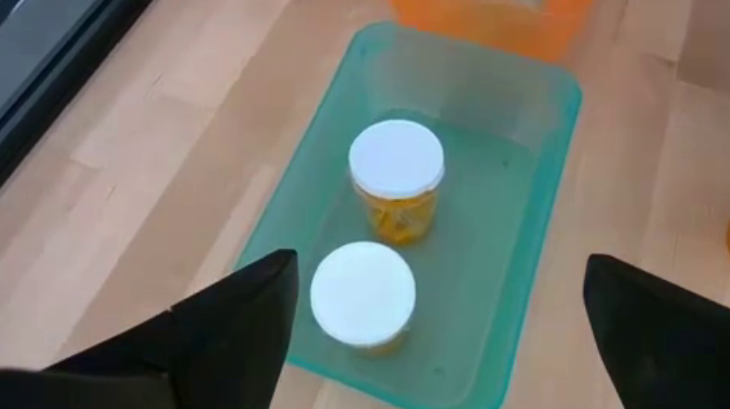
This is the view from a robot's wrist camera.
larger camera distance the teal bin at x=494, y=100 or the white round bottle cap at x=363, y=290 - the teal bin
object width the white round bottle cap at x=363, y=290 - 0.04 meters
